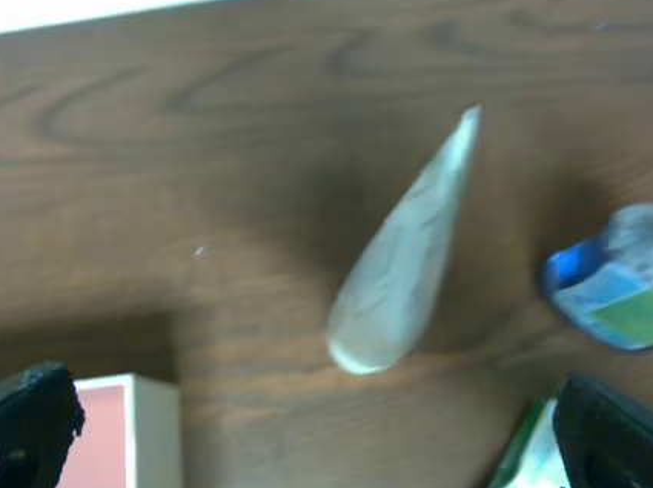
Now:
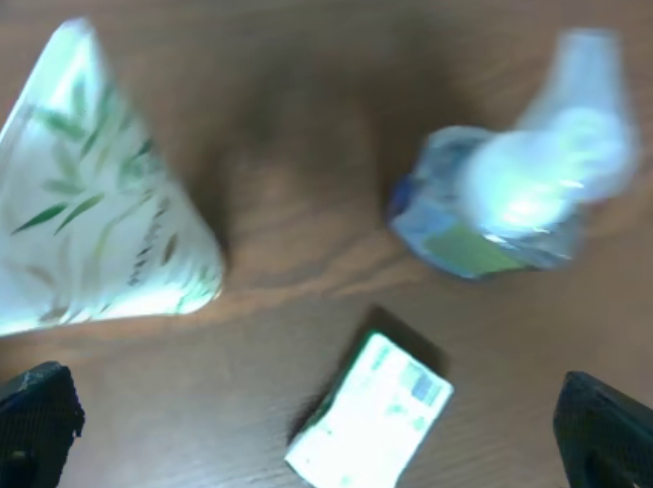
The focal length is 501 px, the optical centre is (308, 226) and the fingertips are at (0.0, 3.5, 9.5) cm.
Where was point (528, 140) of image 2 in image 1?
out of view
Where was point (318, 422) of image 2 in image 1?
out of view
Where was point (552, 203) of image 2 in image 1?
out of view
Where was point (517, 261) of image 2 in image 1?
out of view
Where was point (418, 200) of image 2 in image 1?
[605, 269]
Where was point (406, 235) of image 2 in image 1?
[570, 306]
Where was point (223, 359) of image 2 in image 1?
[398, 420]
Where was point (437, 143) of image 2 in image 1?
[626, 218]
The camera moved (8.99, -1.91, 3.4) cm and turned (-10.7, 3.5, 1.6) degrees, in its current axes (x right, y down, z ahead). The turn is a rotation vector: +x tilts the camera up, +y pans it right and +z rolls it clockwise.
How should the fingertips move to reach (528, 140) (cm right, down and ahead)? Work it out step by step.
Same point in image 1: out of view, so can't triangulate
Depth ~ 17.4 cm
Right of the camera = (x - centre x) * depth / focal length = (528 - 308) * 17.4 / 501 = 7.6 cm
Down from the camera = (y - centre y) * depth / focal length = (140 - 226) * 17.4 / 501 = -3.0 cm
Offset = (right, down, depth) - fingertips = (7.6, -3.0, 17.4) - (0.0, 3.5, 9.5) = (7.6, -6.5, 7.9) cm
Between the fingers? no
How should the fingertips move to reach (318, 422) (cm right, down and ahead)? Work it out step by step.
Same point in image 1: out of view, so can't triangulate
Depth ~ 26.9 cm
Right of the camera = (x - centre x) * depth / focal length = (318 - 308) * 26.9 / 501 = 0.5 cm
Down from the camera = (y - centre y) * depth / focal length = (422 - 226) * 26.9 / 501 = 10.5 cm
Offset = (right, down, depth) - fingertips = (0.5, 10.5, 26.9) - (0.0, 3.5, 9.5) = (0.5, 7.0, 17.4) cm
Between the fingers? no
